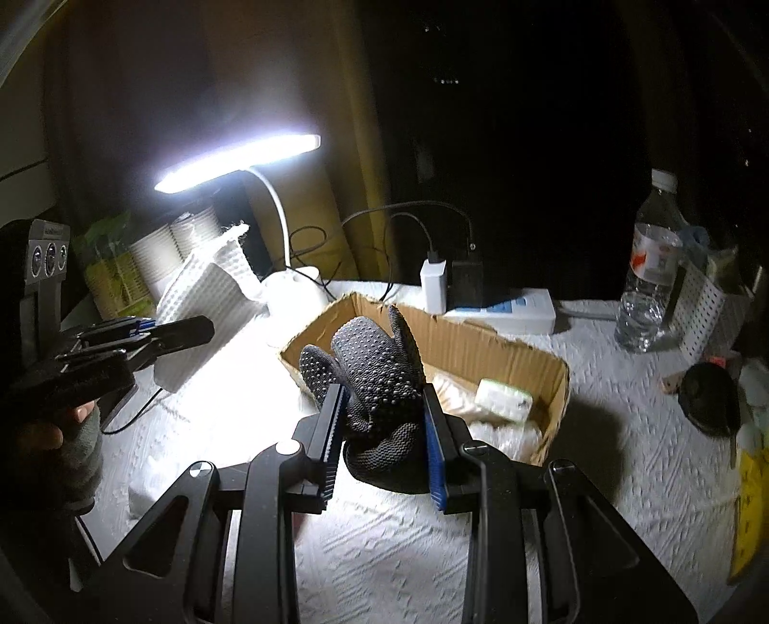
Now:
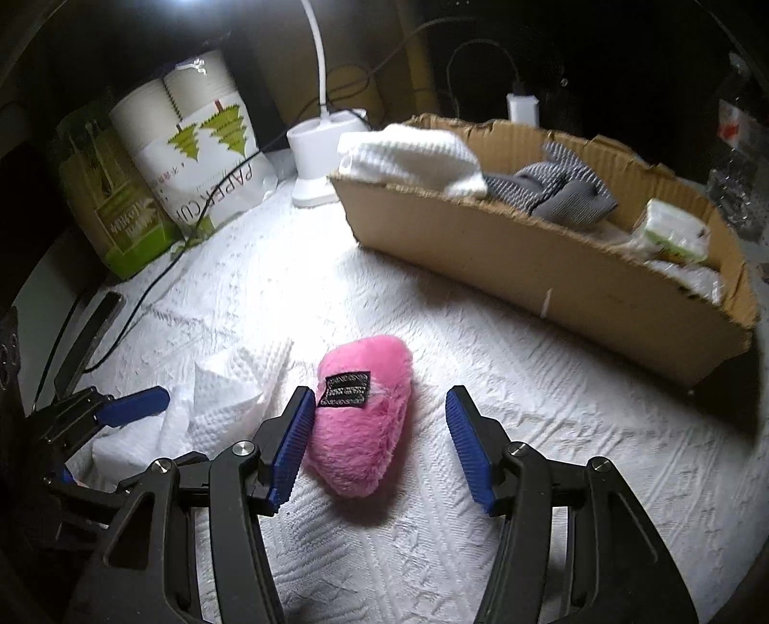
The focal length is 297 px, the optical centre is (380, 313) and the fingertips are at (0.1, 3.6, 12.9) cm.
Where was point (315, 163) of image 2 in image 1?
[280, 310]
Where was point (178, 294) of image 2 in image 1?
[181, 397]
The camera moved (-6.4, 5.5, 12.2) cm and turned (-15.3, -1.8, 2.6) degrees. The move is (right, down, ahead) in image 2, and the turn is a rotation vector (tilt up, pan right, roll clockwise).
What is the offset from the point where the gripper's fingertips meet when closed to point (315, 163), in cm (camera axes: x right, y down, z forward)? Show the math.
Same point in image 1: (280, 310)
Lens distortion: too large to triangulate
Depth by eye ≈ 28.9 cm
Right of the camera ≈ -7.1 cm
Down from the camera ≈ -16.4 cm
From the fingertips = (right, down, depth) - fingertips = (-7.1, -16.4, 28.9) - (0.1, 3.6, 12.9) = (-7.2, -20.0, 16.0) cm
Would closing now pinch that exact spot? no
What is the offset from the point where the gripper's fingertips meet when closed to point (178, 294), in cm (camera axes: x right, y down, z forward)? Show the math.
Same point in image 1: (181, 397)
Lens distortion: too large to triangulate
Depth by eye ≈ 24.5 cm
Right of the camera ≈ -20.0 cm
Down from the camera ≈ -1.9 cm
From the fingertips = (right, down, depth) - fingertips = (-20.0, -1.9, 24.5) - (0.1, 3.6, 12.9) = (-20.1, -5.5, 11.6) cm
Would closing now pinch that exact spot? no
